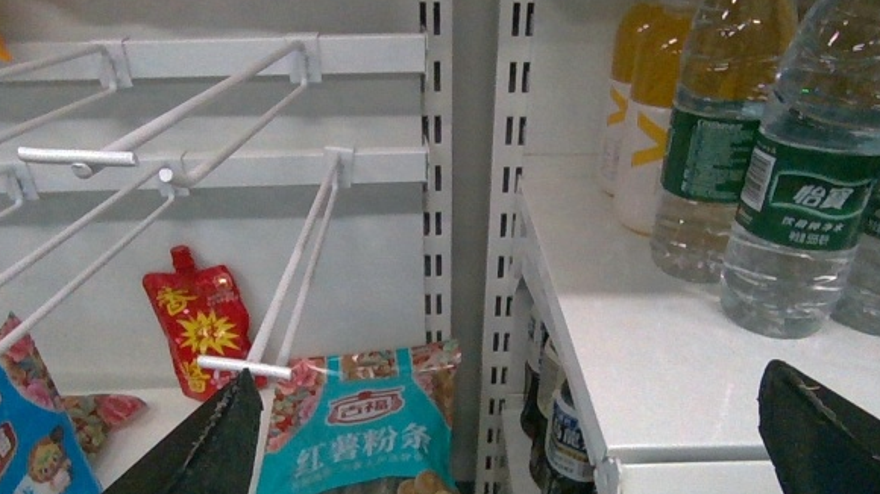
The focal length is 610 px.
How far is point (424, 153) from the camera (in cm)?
53.6
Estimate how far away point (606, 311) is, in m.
0.385
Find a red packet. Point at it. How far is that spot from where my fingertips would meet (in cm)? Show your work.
Where the fingertips would meet: at (507, 404), depth ≈ 10.0 cm
Red packet: at (194, 326), depth ≈ 61.8 cm
Forward = object depth − fingertip depth = 61.8 − 10.0 = 51.8 cm
Right of the fingertips ≈ -27.4 cm
Down from the fingertips ≈ 3.8 cm
Distance = √(forward² + right² + down²) = √(51.8² + (-27.4)² + 3.8²) = 58.7 cm
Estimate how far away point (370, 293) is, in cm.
64.1
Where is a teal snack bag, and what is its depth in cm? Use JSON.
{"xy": [369, 493], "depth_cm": 49.5}
